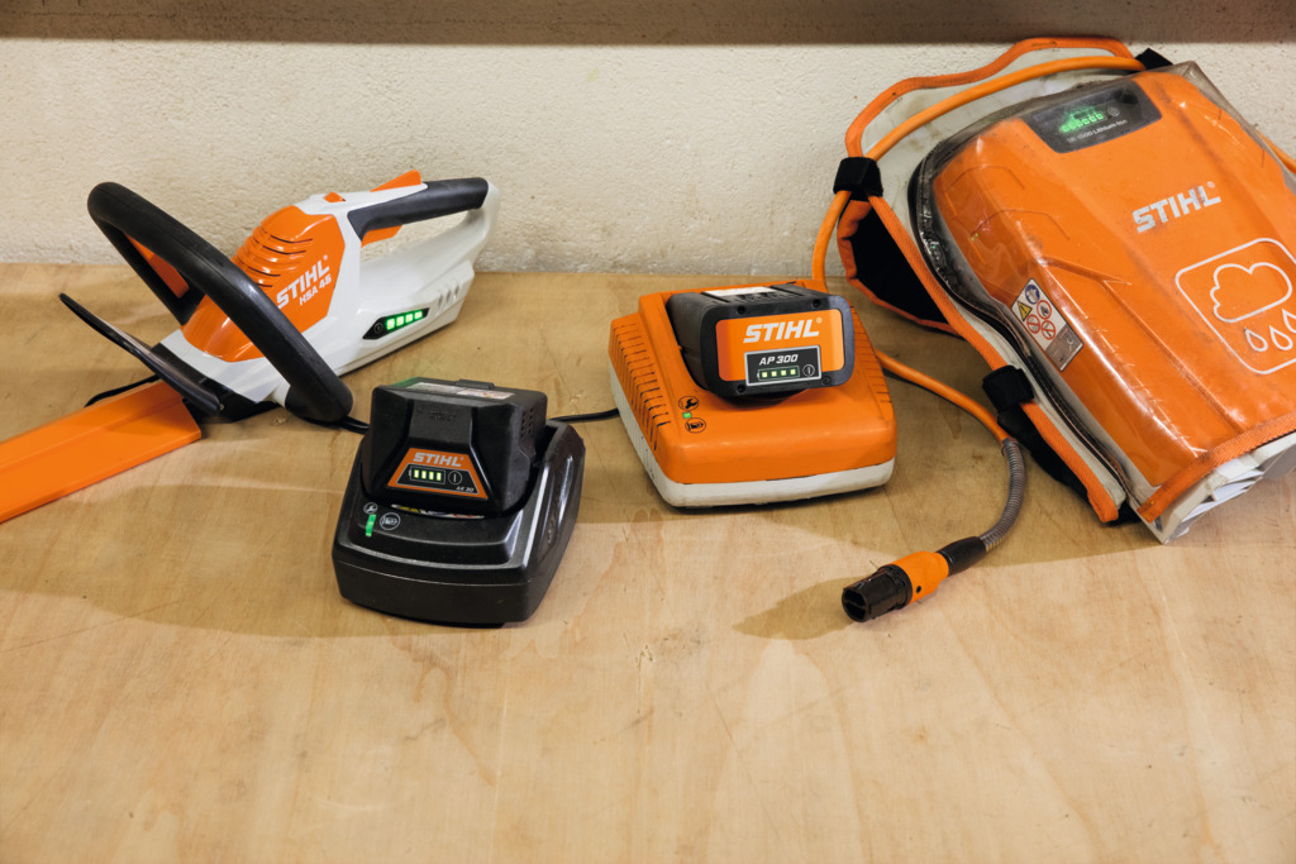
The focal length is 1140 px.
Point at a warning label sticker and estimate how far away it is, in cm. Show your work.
Pixel: (1046, 325)
Endpoints: (1021, 289), (1071, 361)
Span in pixels = sqrt((1071 - 1021)**2 + (361 - 289)**2) = 88 px
True span ~ 5.6 cm
Distance = focal length * true span / span in pixels = 1140 * 5.6 / 88 = 72.5 cm
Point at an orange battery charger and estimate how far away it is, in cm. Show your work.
Pixel: (751, 395)
Endpoints: (610, 364), (894, 424)
Span in pixels = sqrt((894 - 610)**2 + (424 - 364)**2) = 290 px
True span ~ 18.1 cm
Distance = focal length * true span / span in pixels = 1140 * 18.1 / 290 = 71.2 cm
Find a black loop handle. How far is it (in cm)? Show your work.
Pixel: (222, 291)
Endpoints: (95, 187), (348, 409)
Span in pixels = sqrt((348 - 95)**2 + (409 - 187)**2) = 337 px
True span ~ 19.2 cm
Distance = focal length * true span / span in pixels = 1140 * 19.2 / 337 = 64.9 cm
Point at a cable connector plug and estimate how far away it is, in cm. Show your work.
Pixel: (909, 580)
Endpoints: (843, 607), (984, 543)
Span in pixels = sqrt((984 - 843)**2 + (607 - 543)**2) = 155 px
True span ~ 9.0 cm
Distance = focal length * true span / span in pixels = 1140 * 9.0 / 155 = 66.2 cm
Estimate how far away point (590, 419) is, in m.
0.82
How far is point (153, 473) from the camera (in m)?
0.75
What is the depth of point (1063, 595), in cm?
68.8
